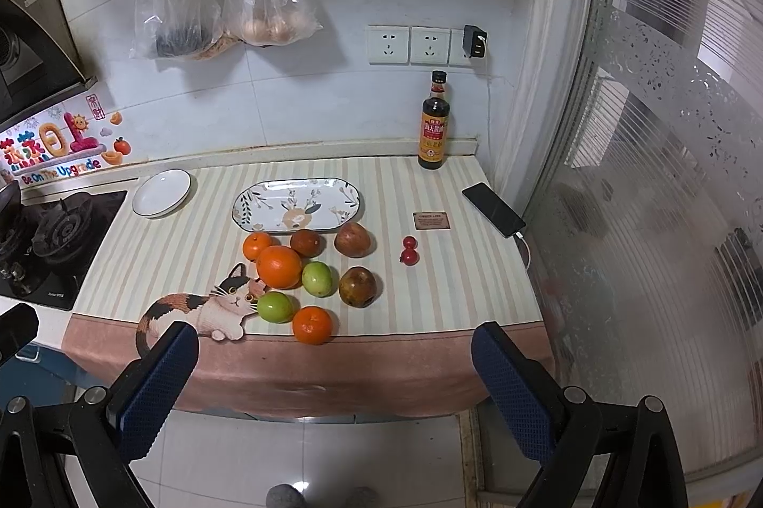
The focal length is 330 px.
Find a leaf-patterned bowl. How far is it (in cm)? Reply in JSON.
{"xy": [303, 203], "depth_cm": 71.5}
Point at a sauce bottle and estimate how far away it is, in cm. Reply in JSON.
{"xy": [436, 107], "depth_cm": 65.9}
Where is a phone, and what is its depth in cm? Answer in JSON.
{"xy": [486, 201], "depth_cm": 68.2}
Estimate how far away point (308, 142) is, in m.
0.807
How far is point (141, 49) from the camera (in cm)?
46.4
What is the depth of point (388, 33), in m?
0.584
